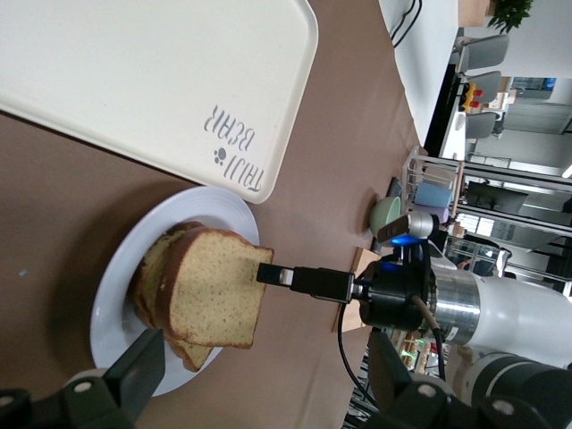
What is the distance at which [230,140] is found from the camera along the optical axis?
0.39 m

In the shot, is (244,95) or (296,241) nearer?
(244,95)

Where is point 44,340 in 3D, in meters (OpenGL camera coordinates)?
(-0.191, -0.095, -0.267)

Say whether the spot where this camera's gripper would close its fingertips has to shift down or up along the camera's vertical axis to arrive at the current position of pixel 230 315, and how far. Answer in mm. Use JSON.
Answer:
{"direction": "down", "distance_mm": 34}

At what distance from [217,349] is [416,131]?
1.04 meters

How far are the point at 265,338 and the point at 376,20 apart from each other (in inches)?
24.86

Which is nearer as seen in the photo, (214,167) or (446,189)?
(214,167)

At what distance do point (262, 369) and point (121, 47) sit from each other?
53.3 centimetres

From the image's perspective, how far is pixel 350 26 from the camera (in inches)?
22.91

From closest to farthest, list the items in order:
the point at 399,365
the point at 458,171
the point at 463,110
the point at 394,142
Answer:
1. the point at 399,365
2. the point at 394,142
3. the point at 458,171
4. the point at 463,110

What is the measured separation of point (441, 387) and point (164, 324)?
0.24 metres

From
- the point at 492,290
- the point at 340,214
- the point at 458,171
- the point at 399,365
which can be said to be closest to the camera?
the point at 399,365

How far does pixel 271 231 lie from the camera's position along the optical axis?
52.3 centimetres

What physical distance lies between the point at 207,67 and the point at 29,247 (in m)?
0.22

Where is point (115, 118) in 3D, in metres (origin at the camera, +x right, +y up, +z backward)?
(-0.137, 0.079, -0.273)

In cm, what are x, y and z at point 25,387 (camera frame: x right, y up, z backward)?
(-20.2, -12.9, -26.4)

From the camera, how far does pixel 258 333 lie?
567mm

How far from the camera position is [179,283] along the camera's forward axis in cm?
28.8

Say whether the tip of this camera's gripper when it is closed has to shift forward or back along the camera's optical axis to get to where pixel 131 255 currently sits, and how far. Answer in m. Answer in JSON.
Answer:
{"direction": "forward", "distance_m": 0.119}

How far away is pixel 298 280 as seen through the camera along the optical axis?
35.3 centimetres

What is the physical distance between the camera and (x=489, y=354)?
0.35 metres

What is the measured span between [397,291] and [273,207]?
0.23 metres

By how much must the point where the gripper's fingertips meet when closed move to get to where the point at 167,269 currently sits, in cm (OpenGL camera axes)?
(-9.2, 1.9, -12.9)

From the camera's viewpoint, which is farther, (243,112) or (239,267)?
(243,112)

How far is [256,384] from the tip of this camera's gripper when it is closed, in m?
0.49

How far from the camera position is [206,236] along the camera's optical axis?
320 mm

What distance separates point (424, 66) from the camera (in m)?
1.09
